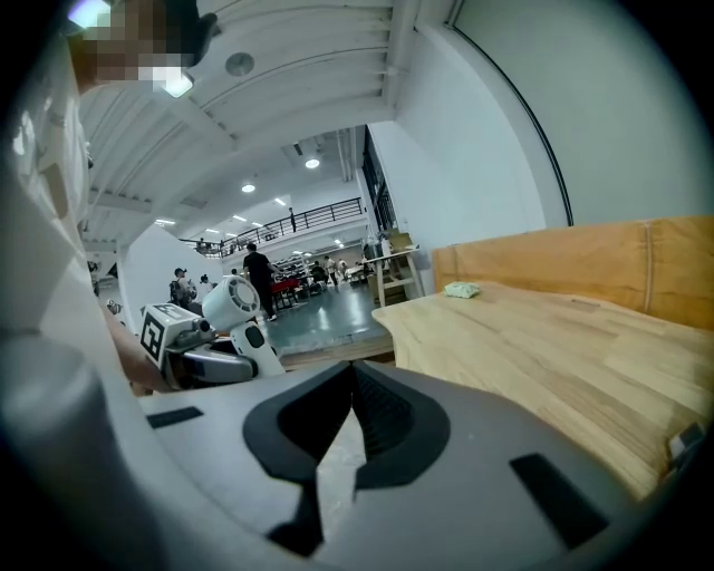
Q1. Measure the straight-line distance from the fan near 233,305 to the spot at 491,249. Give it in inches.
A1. 47.0 in

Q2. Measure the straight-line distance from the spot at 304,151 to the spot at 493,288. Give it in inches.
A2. 226.1 in

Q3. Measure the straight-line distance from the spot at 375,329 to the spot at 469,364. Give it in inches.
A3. 64.0 in

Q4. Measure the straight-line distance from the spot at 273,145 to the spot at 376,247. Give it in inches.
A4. 67.9 in

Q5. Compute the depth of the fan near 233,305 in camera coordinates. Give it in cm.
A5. 16.8 cm

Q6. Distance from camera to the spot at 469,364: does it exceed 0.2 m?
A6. Yes

